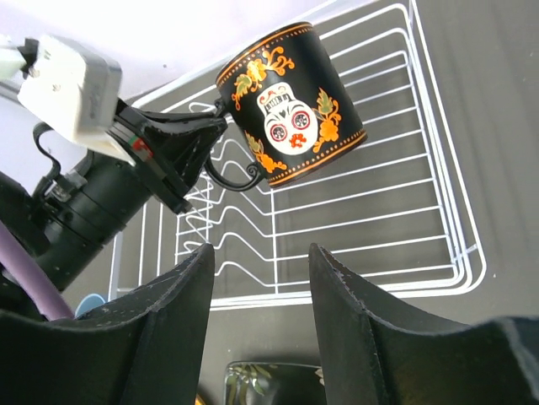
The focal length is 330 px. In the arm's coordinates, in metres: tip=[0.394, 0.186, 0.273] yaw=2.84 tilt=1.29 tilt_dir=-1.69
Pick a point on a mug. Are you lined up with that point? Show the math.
Mug: at (290, 101)
Spot straight below the gripper: (386, 297)
Gap right in the image: about -0.017 m
Gap up in the image: about 0.135 m
Image right, in the arm's axes = (cos(yaw), sin(yaw)) = (cos(2.84), sin(2.84)) = (-0.955, 0.297)
Image up, in the arm's axes = (-sin(yaw), cos(yaw)) = (-0.297, -0.955)
Move = gap right * image right + gap up * image up = -0.017 * (-0.955, 0.297) + 0.135 * (-0.297, -0.955) = (-0.024, -0.134) m
Target = tip + move = (0.394, 0.186) + (-0.024, -0.134) = (0.370, 0.052) m
Distance to move = sqrt((-0.024)^2 + (-0.134)^2) = 0.136 m
Lined up (within 0.02 m)? 0.136 >= 0.02, so no
